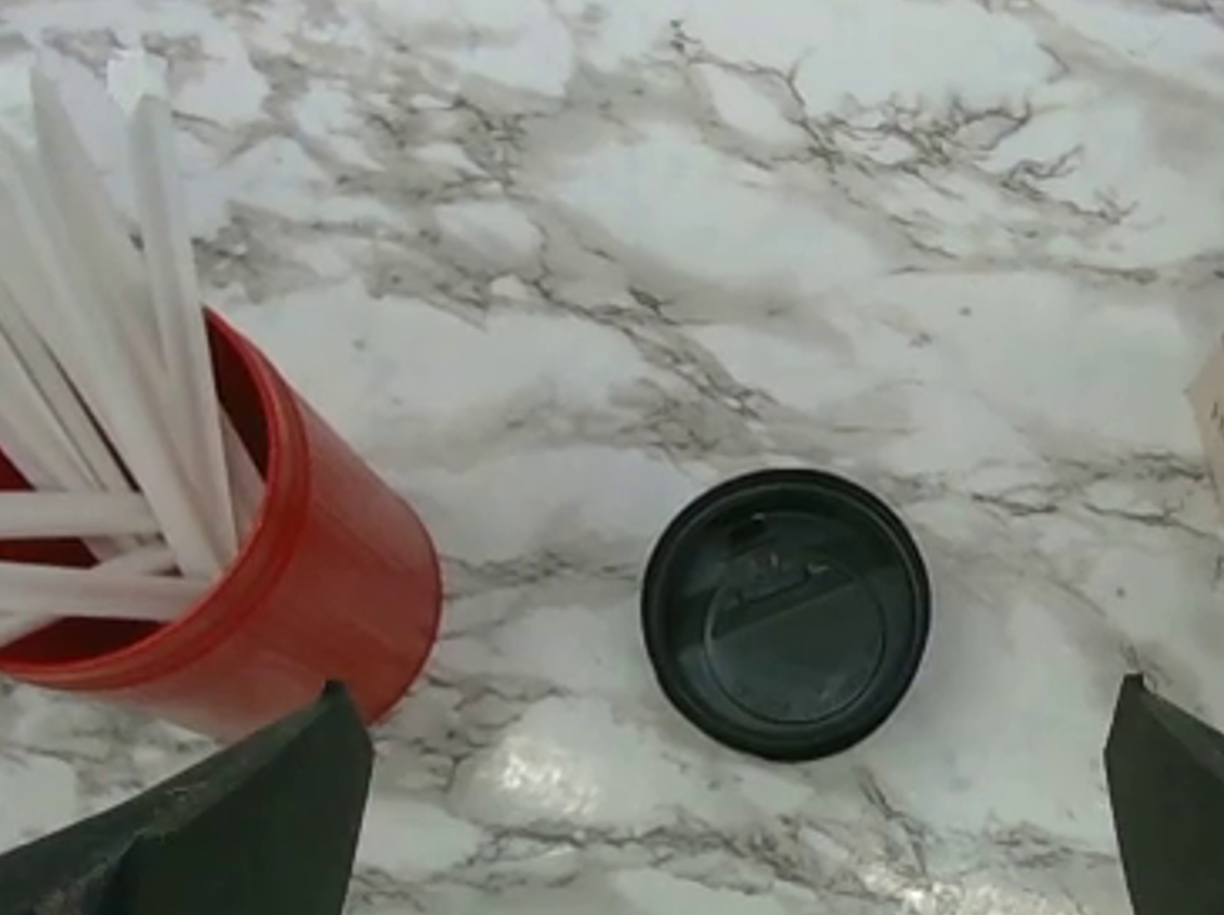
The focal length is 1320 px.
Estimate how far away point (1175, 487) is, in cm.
47.9
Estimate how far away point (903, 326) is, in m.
0.50
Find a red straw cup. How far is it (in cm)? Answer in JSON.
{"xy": [326, 598], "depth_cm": 36.8}
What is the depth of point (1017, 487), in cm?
47.9
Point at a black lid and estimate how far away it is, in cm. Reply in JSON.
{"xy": [789, 601], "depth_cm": 43.5}
